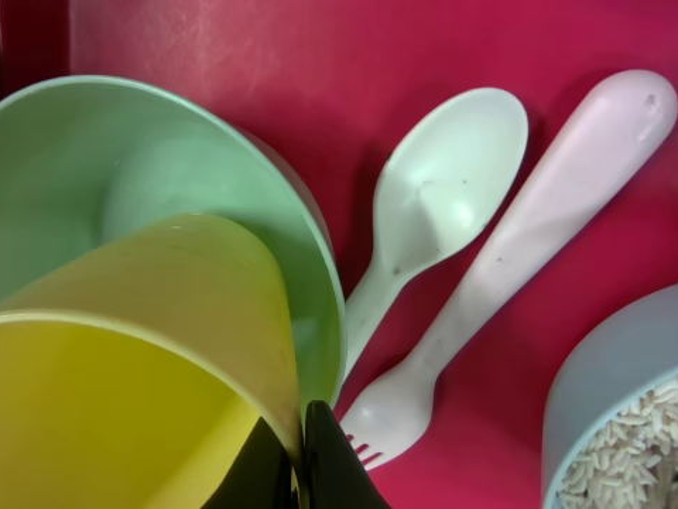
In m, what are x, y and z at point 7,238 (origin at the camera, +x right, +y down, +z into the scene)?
(-0.099, -0.005, 0.128)

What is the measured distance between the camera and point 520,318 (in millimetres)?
151

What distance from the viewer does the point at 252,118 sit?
0.14 meters

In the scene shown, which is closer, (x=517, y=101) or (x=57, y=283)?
(x=57, y=283)

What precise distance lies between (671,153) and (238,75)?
0.399ft

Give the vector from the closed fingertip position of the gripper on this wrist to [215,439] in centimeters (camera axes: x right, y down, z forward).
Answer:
(-2.6, 1.8, 3.3)

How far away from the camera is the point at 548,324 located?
15.0cm

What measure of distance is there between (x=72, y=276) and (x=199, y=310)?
0.02m

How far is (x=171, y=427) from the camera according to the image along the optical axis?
12.6 cm

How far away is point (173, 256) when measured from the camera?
10.0 cm

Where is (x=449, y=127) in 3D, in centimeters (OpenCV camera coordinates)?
(2.9, -3.4, 12.5)

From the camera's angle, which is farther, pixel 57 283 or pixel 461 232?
pixel 461 232

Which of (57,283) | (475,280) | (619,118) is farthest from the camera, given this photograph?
(475,280)

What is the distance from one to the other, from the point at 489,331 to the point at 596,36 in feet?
0.29

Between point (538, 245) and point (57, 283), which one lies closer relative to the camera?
point (57, 283)

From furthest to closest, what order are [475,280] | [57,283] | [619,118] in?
[475,280] → [619,118] → [57,283]

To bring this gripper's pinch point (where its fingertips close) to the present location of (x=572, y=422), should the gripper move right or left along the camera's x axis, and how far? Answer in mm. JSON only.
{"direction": "right", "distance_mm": 66}

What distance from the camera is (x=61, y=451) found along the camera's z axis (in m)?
0.10

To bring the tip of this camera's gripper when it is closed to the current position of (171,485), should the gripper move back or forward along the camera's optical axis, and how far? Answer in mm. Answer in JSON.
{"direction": "forward", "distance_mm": 22}

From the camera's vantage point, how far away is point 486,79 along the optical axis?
0.13 m

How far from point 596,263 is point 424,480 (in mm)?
102

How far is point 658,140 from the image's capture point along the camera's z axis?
122 mm

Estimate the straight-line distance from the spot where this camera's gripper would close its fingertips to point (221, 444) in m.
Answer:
0.04

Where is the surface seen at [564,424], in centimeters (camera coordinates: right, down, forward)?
(5.7, 4.3, 12.2)

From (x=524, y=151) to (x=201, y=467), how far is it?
0.12 metres

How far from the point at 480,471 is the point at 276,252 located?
0.11 m

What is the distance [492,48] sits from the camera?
0.12m
